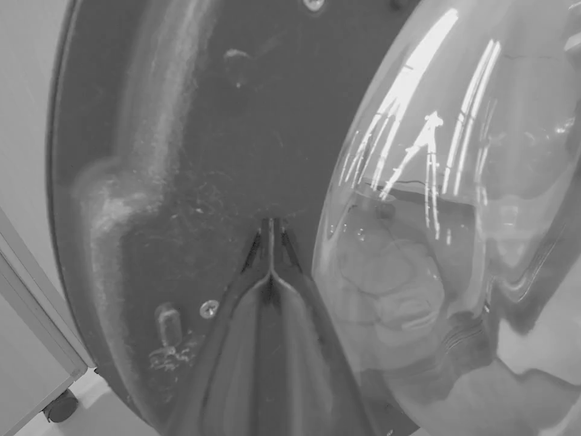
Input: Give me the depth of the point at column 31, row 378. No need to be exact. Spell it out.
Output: Fifty-four centimetres.
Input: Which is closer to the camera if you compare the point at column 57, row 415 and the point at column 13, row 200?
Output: The point at column 13, row 200.
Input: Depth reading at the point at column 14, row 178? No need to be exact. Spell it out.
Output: Forty-one centimetres.
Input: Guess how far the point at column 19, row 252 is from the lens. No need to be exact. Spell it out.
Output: Forty-five centimetres.
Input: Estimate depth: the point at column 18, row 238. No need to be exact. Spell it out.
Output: Forty-four centimetres.
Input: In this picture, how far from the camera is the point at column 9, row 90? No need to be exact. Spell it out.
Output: Thirty-eight centimetres.
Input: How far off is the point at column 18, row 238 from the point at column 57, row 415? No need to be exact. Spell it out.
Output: Forty-five centimetres.
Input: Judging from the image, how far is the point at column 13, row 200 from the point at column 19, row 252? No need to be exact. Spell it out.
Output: Nine centimetres.
